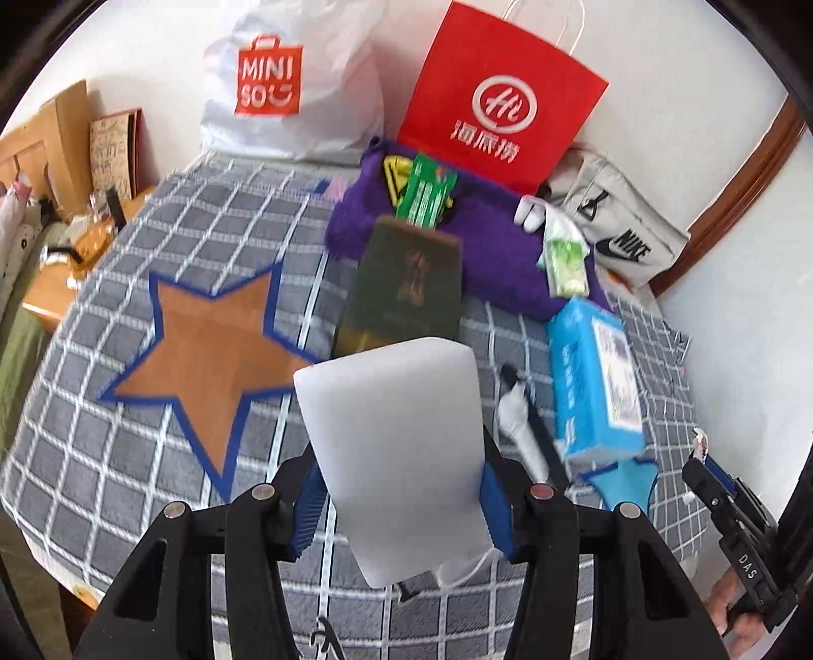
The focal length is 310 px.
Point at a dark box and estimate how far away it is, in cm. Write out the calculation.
Pixel: (406, 284)
Opposite edges: (353, 284), (462, 307)
Apparent size = sqrt((462 - 353)^2 + (307 - 284)^2) = 111 px
Real size ≈ 7.8 cm
Distance = focal length * real size / apparent size = 310 * 7.8 / 111 = 21.8 cm
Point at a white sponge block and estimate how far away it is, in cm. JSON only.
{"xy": [391, 431], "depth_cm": 8.0}
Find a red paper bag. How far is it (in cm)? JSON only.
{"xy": [503, 111], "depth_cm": 30.2}
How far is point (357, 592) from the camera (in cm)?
16.0
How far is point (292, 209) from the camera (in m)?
0.296
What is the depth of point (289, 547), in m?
0.061
